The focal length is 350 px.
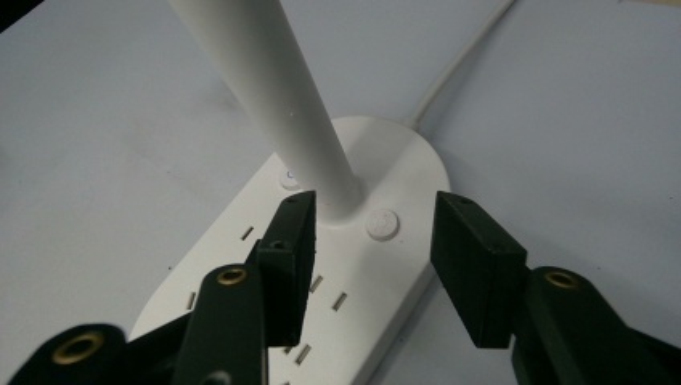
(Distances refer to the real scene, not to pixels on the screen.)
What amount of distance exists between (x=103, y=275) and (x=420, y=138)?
20.5 cm

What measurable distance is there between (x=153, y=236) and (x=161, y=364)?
17.9cm

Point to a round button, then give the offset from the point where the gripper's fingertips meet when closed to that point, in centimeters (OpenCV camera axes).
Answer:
(383, 223), offset (0.9, 0.7, 3.6)

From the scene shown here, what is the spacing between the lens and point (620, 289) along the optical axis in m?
0.143

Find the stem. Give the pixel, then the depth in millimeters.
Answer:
[273,97], 94 millimeters

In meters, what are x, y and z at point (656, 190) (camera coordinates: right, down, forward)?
(0.143, -0.001, 0.157)

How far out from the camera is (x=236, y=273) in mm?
69

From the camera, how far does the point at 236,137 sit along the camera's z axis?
242mm

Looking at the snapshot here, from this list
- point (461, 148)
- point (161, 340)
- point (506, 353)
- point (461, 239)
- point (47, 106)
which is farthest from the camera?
point (47, 106)

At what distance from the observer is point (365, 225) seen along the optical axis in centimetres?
15.2

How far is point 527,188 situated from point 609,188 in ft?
0.114

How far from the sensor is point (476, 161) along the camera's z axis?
0.616 ft

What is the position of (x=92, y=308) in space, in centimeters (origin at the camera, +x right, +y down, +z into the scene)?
(-14.6, 6.9, 20.4)

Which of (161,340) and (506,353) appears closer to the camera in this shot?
(161,340)

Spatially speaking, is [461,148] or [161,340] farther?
[461,148]

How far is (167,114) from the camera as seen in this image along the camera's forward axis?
274 millimetres

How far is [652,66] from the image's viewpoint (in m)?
0.186

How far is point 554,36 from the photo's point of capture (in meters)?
0.214

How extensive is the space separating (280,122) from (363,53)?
0.171m
